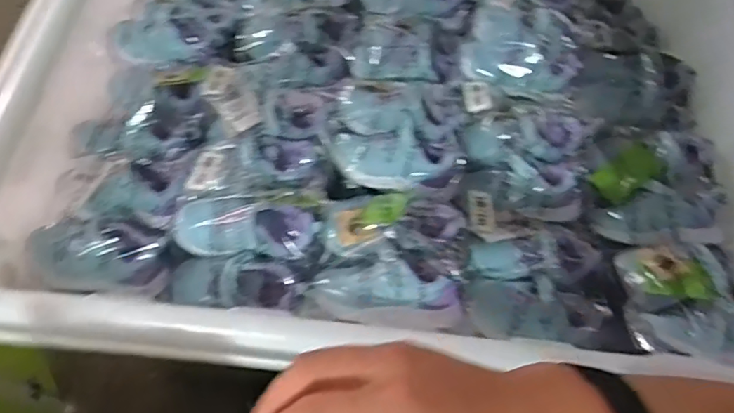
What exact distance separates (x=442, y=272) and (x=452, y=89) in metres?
0.265

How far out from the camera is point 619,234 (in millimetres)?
743

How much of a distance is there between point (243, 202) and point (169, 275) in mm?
125

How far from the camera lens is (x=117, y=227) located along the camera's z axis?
639 mm

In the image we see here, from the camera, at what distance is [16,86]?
0.616 m

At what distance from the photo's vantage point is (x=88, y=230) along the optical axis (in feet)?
2.050

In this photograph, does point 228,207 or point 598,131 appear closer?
point 228,207

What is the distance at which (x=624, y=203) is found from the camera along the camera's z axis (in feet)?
2.439

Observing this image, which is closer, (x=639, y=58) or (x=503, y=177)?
(x=503, y=177)

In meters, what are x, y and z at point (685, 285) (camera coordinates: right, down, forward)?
(0.362, 0.087, 0.669)

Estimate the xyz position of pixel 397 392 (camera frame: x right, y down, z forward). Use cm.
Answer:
(1.4, 8.9, 28.3)

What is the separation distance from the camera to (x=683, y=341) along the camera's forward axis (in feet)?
2.090

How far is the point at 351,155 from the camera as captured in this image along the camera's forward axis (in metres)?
0.682

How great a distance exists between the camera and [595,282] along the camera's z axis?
696 mm

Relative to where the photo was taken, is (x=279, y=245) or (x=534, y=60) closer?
(x=279, y=245)

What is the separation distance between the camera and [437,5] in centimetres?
79.9

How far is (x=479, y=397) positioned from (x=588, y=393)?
0.206ft

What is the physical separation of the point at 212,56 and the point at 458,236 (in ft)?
1.366

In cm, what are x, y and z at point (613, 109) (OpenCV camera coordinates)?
(35.4, -14.2, 81.5)

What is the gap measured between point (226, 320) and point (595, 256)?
446 millimetres

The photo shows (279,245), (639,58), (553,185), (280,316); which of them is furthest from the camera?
(639,58)

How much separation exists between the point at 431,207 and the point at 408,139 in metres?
0.087

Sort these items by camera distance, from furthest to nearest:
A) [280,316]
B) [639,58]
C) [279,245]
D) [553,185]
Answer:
[639,58] > [553,185] > [279,245] > [280,316]
